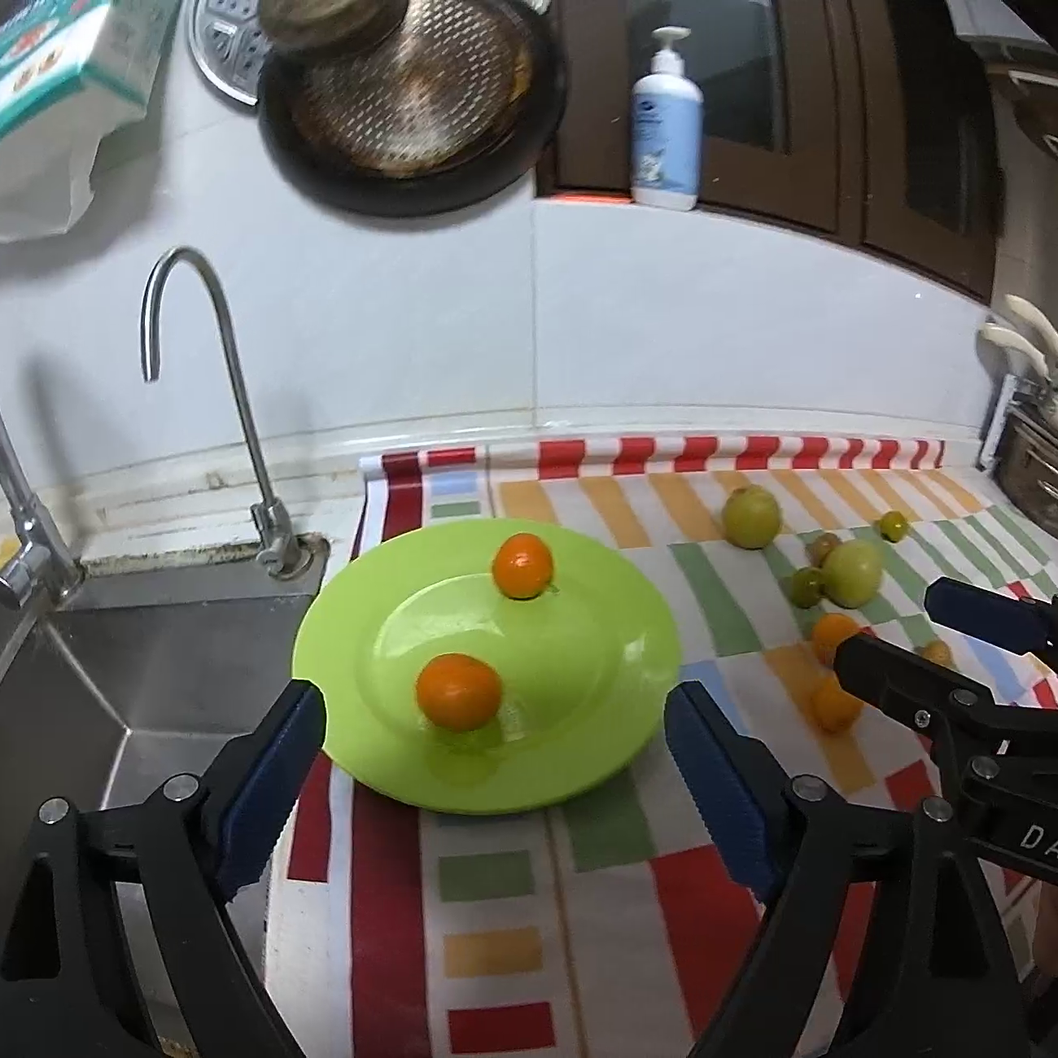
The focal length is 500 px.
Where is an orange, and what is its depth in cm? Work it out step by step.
Pixel: (457, 688)
Edge pixels: (417, 676), (498, 707)
Size in the image = √((498 − 417)² + (707 − 676)²) = 87 px
Real size ≈ 4.1 cm
Distance from the camera = focal length × real size / size in the image = 500 × 4.1 / 87 = 23.6 cm
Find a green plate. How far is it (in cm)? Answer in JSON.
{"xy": [588, 659], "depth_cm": 28.0}
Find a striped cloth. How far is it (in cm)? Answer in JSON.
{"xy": [583, 927], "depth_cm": 16.5}
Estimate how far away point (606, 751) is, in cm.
21.9
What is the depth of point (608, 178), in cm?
36.2
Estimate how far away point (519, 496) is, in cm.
43.2
